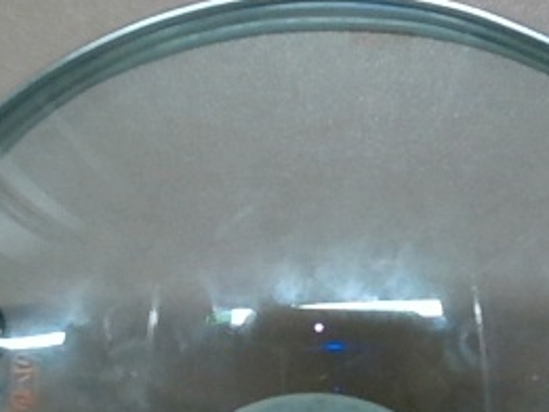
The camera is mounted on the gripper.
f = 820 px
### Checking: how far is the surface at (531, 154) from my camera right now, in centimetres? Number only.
18

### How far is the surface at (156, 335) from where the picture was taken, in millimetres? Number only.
188

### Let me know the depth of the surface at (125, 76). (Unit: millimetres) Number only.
190

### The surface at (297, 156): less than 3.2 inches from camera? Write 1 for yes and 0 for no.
0

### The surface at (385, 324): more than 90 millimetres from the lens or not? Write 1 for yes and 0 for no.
1

